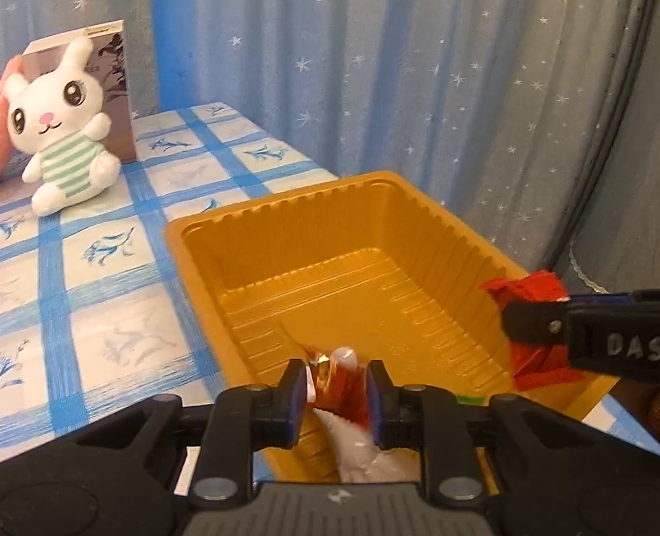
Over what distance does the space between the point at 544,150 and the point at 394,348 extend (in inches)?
38.06

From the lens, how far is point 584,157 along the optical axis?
0.998 meters

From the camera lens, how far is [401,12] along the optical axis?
698mm

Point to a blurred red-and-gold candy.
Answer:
(336, 377)

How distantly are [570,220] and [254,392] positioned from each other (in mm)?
1280

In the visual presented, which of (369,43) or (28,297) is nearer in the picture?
(28,297)

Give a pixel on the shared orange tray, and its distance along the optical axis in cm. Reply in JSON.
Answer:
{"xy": [350, 226], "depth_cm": 38.0}

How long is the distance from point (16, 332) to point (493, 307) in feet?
1.282

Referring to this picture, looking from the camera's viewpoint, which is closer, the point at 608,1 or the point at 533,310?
the point at 533,310

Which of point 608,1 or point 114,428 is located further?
point 608,1

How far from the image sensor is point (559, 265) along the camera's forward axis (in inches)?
47.00

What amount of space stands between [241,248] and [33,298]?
205 mm

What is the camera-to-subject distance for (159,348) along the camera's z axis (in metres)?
0.292

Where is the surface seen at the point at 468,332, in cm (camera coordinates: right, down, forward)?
(11.1, 5.2, 32.0)

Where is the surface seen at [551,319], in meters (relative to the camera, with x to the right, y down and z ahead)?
(0.089, 0.021, 0.152)

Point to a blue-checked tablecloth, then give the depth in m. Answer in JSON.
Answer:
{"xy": [41, 283], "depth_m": 0.325}

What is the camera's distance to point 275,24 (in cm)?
64.1

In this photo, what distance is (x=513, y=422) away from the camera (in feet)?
0.264

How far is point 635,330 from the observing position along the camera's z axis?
89 mm

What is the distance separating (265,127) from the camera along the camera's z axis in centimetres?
77.1
